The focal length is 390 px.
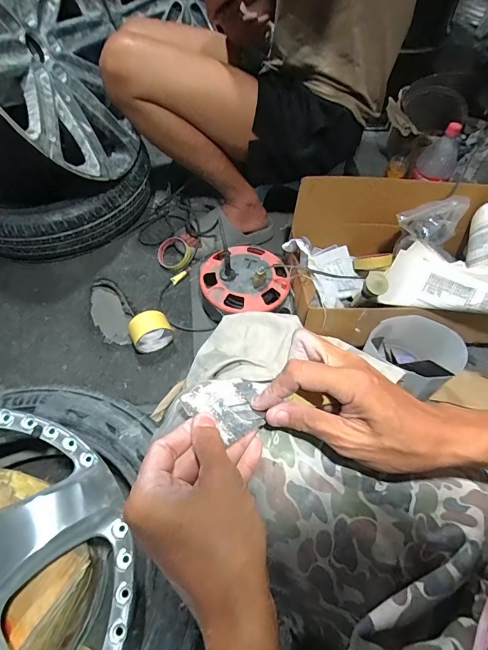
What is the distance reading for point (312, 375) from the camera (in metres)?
0.285

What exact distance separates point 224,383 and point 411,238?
26.08 inches

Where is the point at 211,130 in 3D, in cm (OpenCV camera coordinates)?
(-7.0, -42.3, 84.2)

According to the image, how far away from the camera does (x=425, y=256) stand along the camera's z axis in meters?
0.813

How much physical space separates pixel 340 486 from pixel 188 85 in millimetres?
788

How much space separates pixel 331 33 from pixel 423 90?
624 mm

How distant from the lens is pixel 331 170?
35.72 inches

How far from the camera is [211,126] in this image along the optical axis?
83.3 centimetres

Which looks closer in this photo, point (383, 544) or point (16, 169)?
point (383, 544)

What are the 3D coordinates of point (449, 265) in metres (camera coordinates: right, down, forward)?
(0.445, -0.129, 0.840)

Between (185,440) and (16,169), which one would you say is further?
(16,169)

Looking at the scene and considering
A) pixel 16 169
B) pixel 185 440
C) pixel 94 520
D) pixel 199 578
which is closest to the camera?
pixel 199 578

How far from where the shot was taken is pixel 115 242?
1018mm

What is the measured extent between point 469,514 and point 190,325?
68.6 centimetres

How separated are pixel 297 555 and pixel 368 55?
2.673 ft

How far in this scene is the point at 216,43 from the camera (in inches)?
36.21

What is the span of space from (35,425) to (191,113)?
66.8 centimetres

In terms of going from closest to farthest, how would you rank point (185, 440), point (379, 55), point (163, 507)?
point (163, 507)
point (185, 440)
point (379, 55)

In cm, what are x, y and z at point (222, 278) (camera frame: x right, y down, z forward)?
(-4.8, -10.5, 86.9)

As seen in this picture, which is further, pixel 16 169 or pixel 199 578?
pixel 16 169

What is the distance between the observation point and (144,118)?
80.6 centimetres

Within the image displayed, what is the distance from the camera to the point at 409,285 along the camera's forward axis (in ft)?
2.571

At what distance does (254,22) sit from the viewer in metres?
0.815
